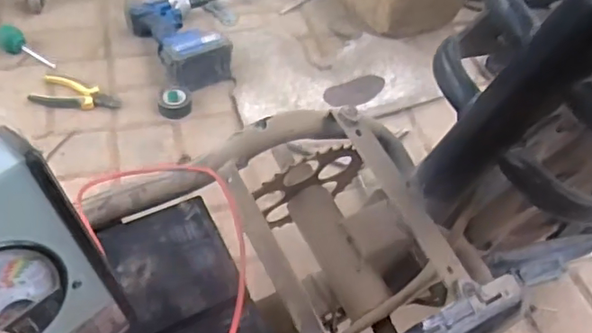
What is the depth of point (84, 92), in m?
0.943
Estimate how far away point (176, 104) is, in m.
0.938
